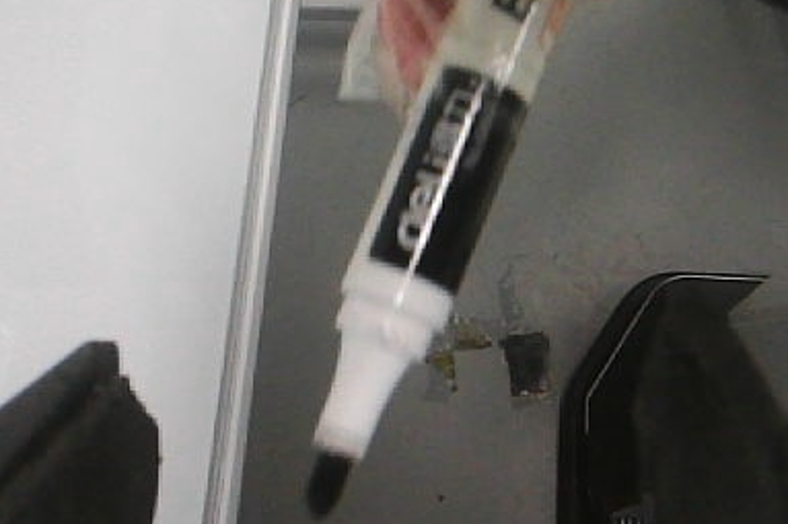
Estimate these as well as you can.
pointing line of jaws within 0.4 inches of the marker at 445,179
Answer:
No.
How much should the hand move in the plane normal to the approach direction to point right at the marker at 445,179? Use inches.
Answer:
Right: 0.3 inches / up: 0.9 inches.
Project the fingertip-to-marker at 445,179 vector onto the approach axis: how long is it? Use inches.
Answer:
1.4 inches.
